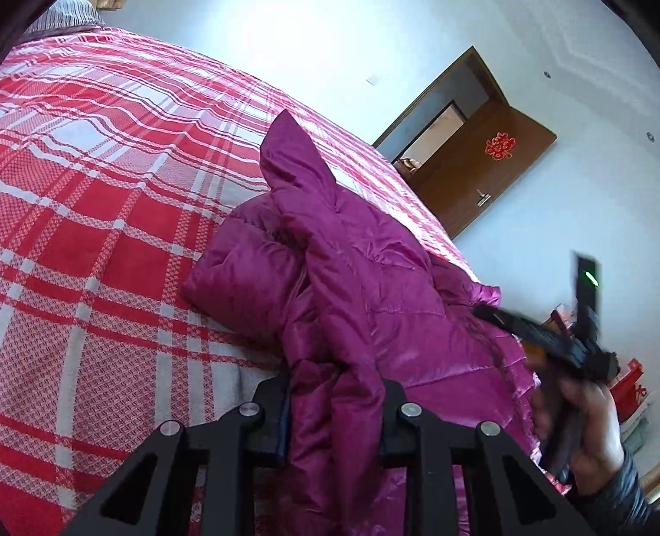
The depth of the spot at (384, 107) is seventy-nine inches.
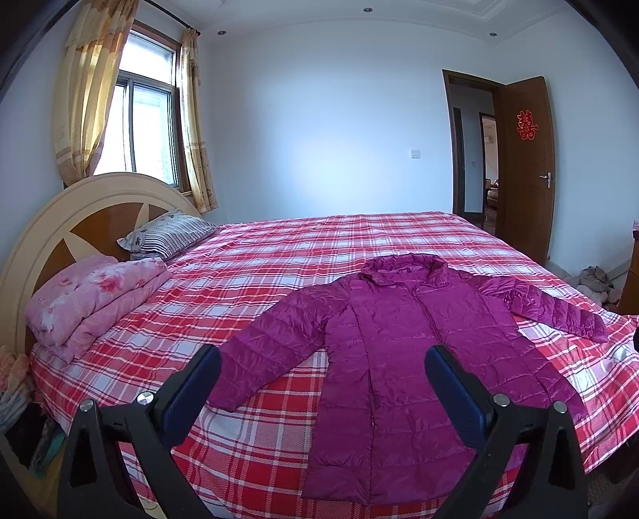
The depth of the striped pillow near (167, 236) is forty-two inches.
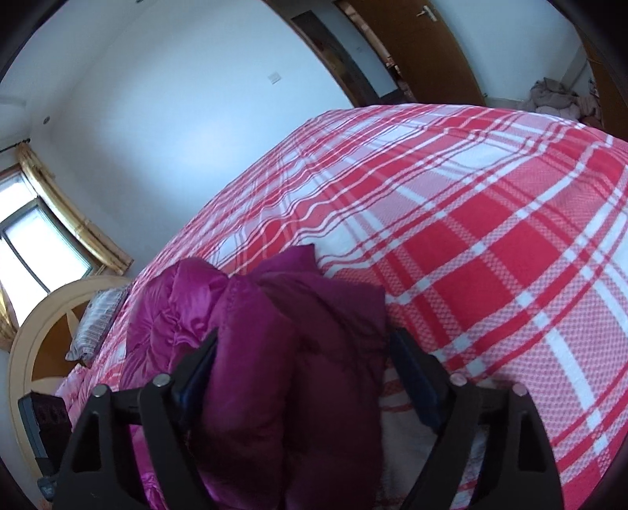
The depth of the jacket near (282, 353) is three inches.
